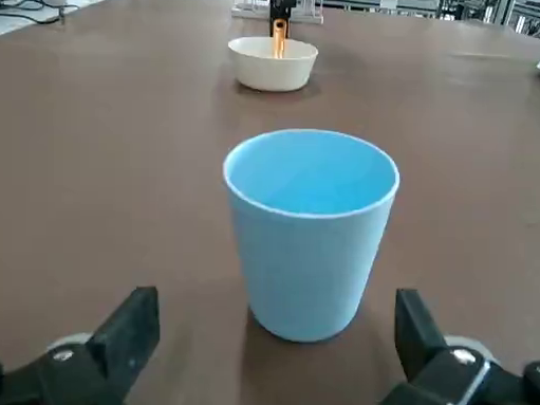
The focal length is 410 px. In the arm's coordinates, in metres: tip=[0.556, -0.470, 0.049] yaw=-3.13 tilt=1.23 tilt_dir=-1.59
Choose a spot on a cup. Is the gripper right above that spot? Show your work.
Cup: at (312, 246)
Where the gripper would land: (272, 379)
Offset right in the image ≈ 0.011 m
Offset up in the image ≈ 0.009 m
Image right, in the arm's axes = (cos(yaw), sin(yaw)) = (cos(-3.13), sin(-3.13)) = (-1.000, -0.012)
Image up, in the arm's axes = (-sin(yaw), cos(yaw)) = (0.012, -1.000)
Move = offset right * image right + offset up * image up = 0.011 * (-1.000, -0.012) + 0.009 * (0.012, -1.000) = (-0.011, -0.009) m
Goal = tip + move = (0.556, -0.470) + (-0.011, -0.009) = (0.545, -0.479) m
Distance to move = sqrt((-0.011)^2 + (-0.009)^2) = 0.014 m
Lined up (within 0.02 m)? 0.014 < 0.02, so yes
